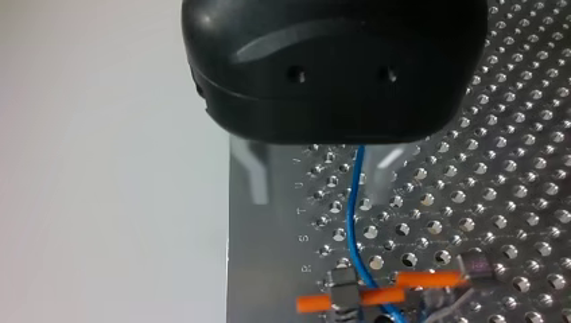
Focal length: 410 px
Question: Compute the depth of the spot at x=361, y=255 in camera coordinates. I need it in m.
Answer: 0.254m.

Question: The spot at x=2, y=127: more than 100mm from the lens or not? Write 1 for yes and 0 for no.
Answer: 1

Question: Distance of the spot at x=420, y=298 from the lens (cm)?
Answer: 23.7cm.

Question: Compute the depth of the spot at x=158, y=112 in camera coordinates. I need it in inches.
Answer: 13.1in.

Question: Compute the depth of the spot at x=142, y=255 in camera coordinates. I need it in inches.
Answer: 10.5in.

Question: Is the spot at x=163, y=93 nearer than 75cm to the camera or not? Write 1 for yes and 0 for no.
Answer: 1

